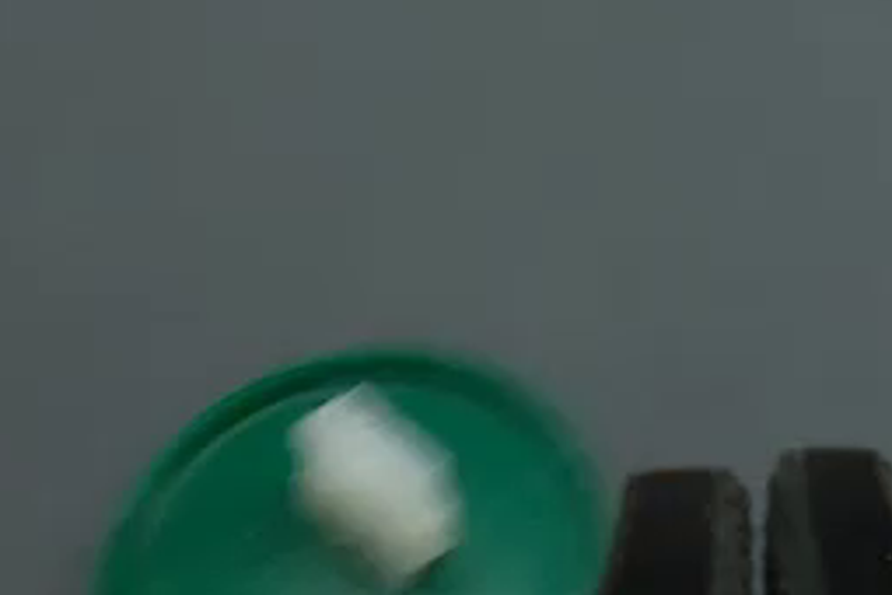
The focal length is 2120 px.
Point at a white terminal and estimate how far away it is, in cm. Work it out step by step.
Pixel: (379, 488)
Edge pixels: (309, 416), (445, 552)
Size in the image = sqrt((445 - 309)^2 + (552 - 416)^2) = 192 px
Actual size: about 3.5 cm
Depth = focal length * actual size / size in the image = 2120 * 3.5 / 192 = 38.6 cm
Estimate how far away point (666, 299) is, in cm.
39.7
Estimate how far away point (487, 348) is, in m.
0.392
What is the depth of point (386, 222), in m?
0.413
